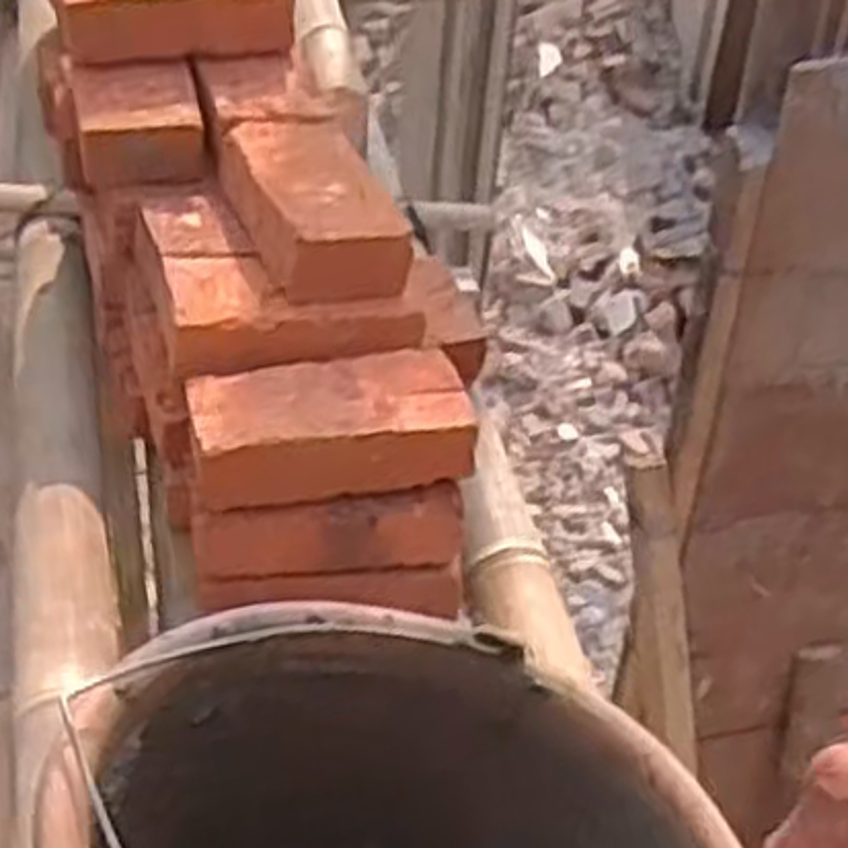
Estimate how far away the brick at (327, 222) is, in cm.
86.8
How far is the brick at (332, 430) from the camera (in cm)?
79.5
